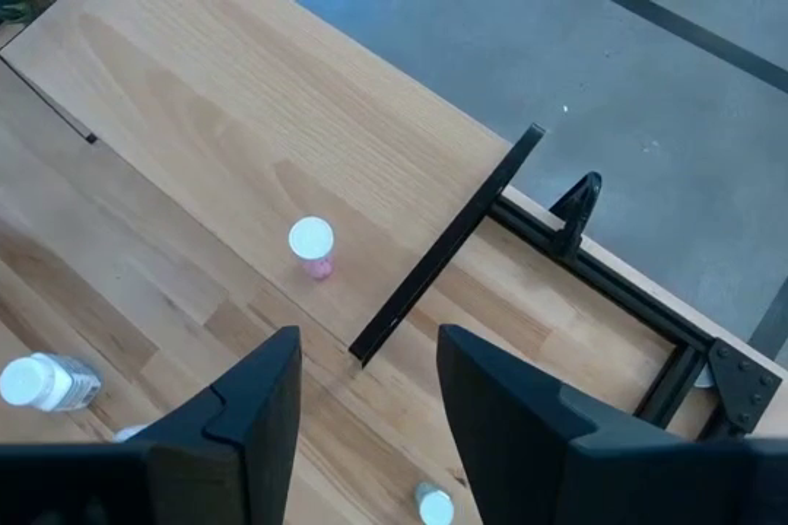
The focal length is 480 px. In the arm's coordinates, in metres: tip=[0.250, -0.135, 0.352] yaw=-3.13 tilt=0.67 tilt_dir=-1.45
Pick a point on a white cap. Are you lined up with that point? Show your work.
White cap: at (311, 232)
Spot straight below the gripper: (376, 396)
Error right in the image ≈ -0.036 m
Error up in the image ≈ 0.087 m
Image right, in the arm's axes = (cos(yaw), sin(yaw)) = (cos(-3.13), sin(-3.13)) = (-1.000, -0.012)
Image up, in the arm's axes = (-sin(yaw), cos(yaw)) = (0.012, -1.000)
Move = error right * image right + error up * image up = -0.036 * (-1.000, -0.012) + 0.087 * (0.012, -1.000) = (0.037, -0.087) m
Goal = tip + move = (0.250, -0.135) + (0.037, -0.087) = (0.287, -0.222) m
Distance to move = sqrt(0.037^2 + (-0.087)^2) = 0.095 m
Lined up (within 0.02 m)? 0.095 >= 0.02, so no
